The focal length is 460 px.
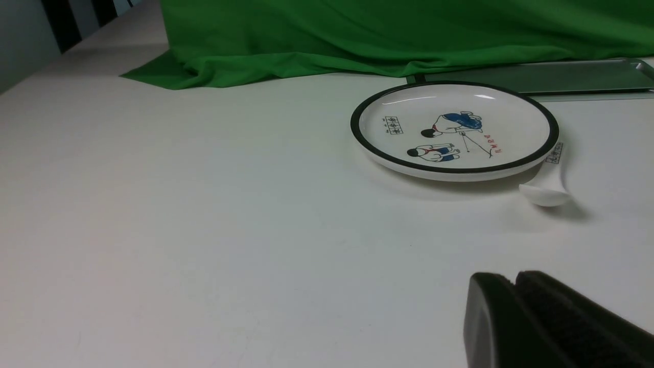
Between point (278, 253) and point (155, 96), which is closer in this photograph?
point (278, 253)

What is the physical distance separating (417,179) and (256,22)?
1.116ft

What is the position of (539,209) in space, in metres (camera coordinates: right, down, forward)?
(0.164, 0.016, 0.360)

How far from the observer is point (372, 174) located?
16.40 inches

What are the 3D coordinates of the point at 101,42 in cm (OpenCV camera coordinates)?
(-40.0, -26.1, 81.9)

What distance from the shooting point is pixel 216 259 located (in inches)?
13.41

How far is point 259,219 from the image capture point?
0.376 metres

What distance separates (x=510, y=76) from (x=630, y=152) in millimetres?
189

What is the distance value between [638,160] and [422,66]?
27.4cm

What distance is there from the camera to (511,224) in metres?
0.349

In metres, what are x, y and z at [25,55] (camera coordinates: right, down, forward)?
(-0.533, -0.235, 0.812)

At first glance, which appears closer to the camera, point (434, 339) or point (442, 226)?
point (434, 339)

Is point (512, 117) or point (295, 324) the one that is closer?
point (295, 324)

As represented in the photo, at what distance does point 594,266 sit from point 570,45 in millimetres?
396

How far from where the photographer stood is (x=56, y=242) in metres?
0.371

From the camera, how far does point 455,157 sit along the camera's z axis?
16.45 inches

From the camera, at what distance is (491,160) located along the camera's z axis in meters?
0.410

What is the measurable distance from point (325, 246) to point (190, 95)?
0.351 metres

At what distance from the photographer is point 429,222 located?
357mm

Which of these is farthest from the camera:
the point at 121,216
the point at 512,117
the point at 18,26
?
the point at 18,26

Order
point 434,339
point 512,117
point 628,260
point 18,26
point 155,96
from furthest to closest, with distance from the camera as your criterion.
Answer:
point 18,26, point 155,96, point 512,117, point 628,260, point 434,339

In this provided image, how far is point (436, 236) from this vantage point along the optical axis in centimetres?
34.4

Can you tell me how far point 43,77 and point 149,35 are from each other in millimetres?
207
